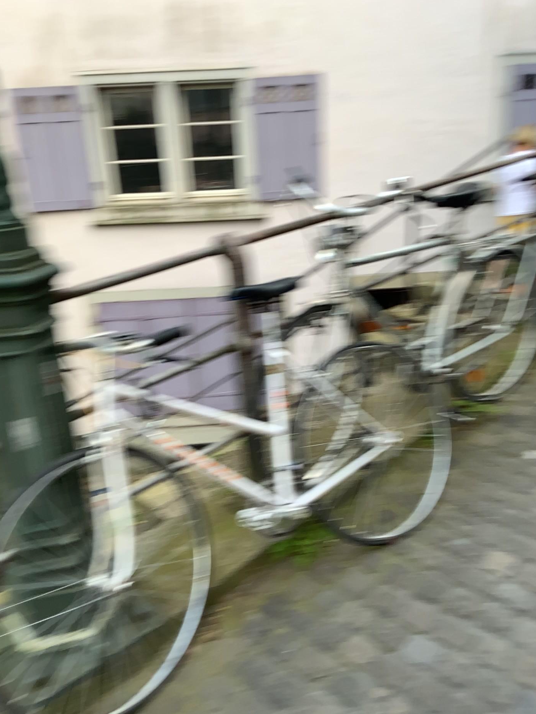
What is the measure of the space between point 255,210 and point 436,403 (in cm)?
135

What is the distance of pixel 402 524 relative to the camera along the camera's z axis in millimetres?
2087

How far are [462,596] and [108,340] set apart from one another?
49.5 inches

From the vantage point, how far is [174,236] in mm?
1743

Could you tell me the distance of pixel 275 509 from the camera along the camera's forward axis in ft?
5.89

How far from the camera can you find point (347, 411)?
1.98 metres

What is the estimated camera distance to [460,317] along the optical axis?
2.69 meters

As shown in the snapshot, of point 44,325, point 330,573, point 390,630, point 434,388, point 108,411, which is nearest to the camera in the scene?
point 44,325

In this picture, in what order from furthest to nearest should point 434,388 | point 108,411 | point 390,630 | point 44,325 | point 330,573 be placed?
point 434,388, point 330,573, point 390,630, point 108,411, point 44,325

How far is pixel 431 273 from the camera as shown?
2.52 meters

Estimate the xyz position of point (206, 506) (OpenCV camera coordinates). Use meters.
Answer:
(-0.22, 0.53, 2.18)

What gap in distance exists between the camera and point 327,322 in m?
2.17

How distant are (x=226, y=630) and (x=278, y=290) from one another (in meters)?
1.01

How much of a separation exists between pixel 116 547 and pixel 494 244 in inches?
81.0

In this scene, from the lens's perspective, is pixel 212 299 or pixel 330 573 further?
pixel 330 573

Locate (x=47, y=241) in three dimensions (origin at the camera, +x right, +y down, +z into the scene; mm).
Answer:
(-539, -282, 1500)

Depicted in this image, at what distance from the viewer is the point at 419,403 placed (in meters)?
2.81

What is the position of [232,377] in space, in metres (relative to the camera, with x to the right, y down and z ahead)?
(-0.12, 0.07, 1.97)

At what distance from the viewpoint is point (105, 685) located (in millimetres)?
1581

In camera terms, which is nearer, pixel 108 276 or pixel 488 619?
pixel 108 276

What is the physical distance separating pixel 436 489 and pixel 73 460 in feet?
4.42

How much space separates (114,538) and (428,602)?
0.93 metres

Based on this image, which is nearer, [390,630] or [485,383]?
[390,630]
